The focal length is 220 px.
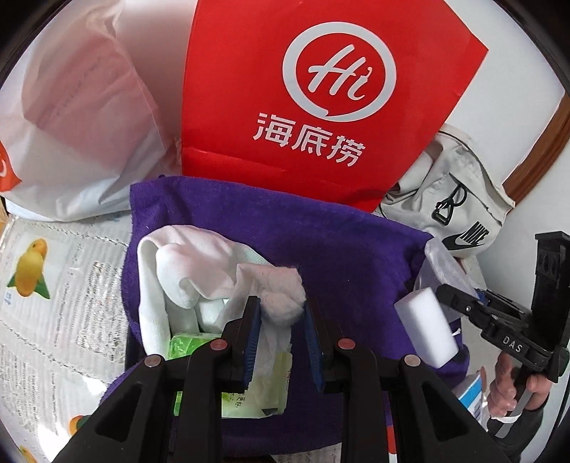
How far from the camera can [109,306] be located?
13.2 cm

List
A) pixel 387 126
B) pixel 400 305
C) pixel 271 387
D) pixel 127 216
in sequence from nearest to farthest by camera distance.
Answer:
pixel 271 387, pixel 387 126, pixel 127 216, pixel 400 305

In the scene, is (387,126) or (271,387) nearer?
(271,387)

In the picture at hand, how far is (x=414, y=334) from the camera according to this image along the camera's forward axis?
0.176m

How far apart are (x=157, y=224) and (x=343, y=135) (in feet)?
0.545

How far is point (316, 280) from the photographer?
20.3 centimetres

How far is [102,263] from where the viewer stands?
0.475ft

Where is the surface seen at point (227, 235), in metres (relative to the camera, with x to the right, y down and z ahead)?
(-0.049, -0.011, 0.192)

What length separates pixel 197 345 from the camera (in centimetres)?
10.6

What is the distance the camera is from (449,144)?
0.601 ft

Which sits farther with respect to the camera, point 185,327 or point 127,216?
point 127,216

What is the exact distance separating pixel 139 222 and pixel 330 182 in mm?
176

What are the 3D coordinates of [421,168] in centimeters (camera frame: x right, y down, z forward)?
(18.0, -10.1, 22.6)

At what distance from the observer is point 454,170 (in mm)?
202

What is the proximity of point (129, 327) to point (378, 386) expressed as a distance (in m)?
0.135

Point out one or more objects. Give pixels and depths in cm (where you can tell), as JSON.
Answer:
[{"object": "white cloth", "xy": [186, 264], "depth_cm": 10.1}, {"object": "white plastic bag", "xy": [71, 117]}, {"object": "sponge", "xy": [425, 328], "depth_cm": 16.5}, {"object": "green tissue pack", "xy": [186, 345], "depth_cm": 10.4}, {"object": "red paper bag", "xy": [320, 89], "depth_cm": 12.8}, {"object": "white cotton wad", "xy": [285, 302], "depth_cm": 11.9}]

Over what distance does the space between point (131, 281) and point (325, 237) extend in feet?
0.602

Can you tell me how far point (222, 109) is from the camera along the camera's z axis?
0.470 feet
